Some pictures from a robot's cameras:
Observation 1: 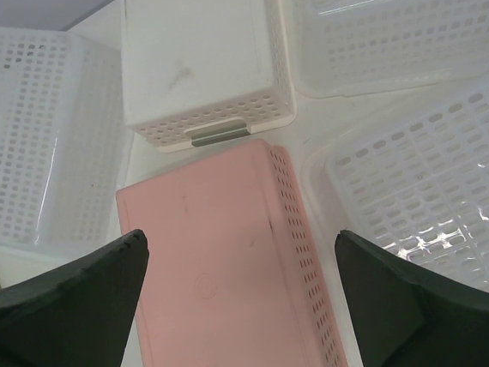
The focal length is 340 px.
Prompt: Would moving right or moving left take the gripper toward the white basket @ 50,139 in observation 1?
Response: left

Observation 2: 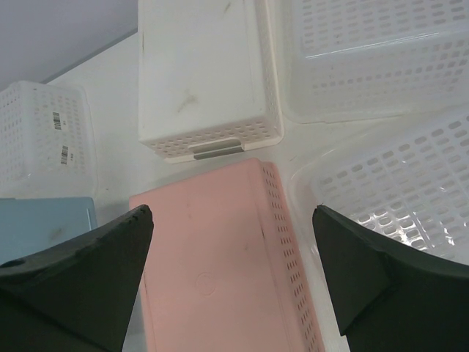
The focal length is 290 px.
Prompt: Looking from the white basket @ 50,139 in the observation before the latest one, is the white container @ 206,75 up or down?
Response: up

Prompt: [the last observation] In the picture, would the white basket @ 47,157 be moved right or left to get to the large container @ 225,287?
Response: right

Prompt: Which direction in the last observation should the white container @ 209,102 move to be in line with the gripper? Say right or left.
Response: right

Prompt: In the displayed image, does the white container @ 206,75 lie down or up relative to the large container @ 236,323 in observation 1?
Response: up

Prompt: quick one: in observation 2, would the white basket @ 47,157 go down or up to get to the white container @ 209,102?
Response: up

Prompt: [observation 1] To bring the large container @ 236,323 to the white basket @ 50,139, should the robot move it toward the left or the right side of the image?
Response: left

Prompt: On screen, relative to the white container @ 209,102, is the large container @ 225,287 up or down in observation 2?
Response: down

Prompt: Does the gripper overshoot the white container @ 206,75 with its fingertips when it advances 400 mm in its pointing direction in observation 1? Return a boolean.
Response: True

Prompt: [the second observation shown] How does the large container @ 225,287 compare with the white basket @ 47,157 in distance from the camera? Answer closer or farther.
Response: closer

